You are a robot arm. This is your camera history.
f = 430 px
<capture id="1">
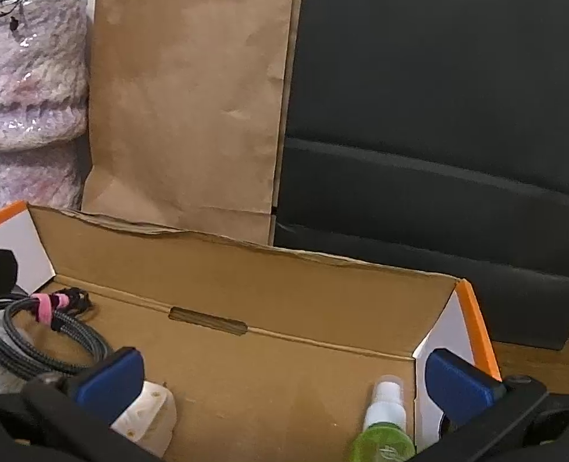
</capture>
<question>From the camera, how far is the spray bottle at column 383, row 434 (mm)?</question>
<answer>approximately 188 millimetres</answer>
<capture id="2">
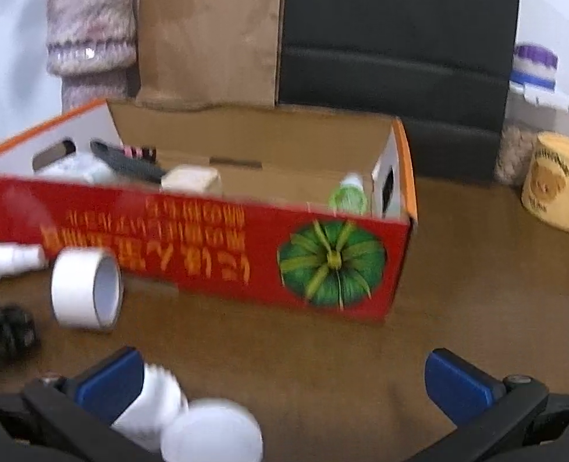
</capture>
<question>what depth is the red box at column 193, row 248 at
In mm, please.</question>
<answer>approximately 250 millimetres</answer>
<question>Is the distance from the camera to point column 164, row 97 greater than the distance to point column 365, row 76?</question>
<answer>yes</answer>
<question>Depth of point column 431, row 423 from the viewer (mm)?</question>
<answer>approximately 186 millimetres</answer>
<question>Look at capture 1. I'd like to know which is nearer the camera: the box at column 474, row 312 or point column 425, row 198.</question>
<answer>the box at column 474, row 312</answer>
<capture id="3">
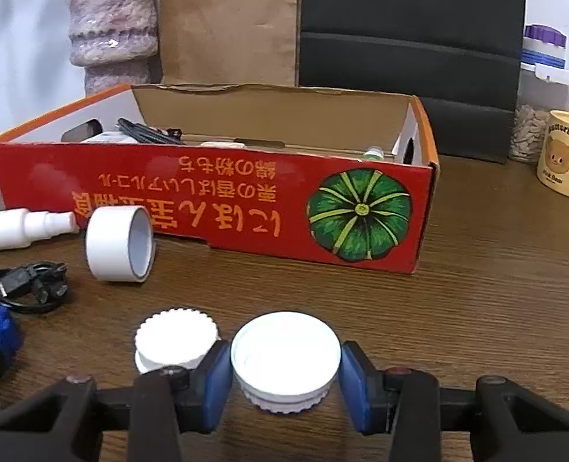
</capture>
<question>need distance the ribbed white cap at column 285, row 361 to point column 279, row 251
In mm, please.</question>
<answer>approximately 138 millimetres</answer>
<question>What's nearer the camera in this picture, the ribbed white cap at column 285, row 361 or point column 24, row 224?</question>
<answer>the ribbed white cap at column 285, row 361</answer>
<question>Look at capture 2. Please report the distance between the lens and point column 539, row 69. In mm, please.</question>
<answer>approximately 399 millimetres</answer>
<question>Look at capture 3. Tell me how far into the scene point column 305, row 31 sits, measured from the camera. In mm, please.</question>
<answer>approximately 460 millimetres</answer>
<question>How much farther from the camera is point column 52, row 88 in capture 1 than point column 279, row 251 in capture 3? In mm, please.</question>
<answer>80 millimetres</answer>
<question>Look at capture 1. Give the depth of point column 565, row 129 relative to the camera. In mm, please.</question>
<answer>approximately 246 millimetres</answer>
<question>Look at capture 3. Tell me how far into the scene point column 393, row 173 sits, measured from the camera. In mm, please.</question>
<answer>approximately 227 millimetres</answer>
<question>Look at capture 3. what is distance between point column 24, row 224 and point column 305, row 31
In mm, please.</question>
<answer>approximately 361 millimetres</answer>
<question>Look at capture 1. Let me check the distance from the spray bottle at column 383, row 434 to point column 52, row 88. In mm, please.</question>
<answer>approximately 389 millimetres</answer>
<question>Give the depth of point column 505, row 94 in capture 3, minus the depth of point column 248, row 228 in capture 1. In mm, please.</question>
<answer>59 millimetres</answer>
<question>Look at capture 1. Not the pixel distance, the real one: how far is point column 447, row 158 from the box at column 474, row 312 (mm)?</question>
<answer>approximately 113 millimetres</answer>
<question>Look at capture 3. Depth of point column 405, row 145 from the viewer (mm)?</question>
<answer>approximately 380 millimetres</answer>
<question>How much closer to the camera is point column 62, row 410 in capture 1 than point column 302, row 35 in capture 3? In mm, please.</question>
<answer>393 millimetres</answer>
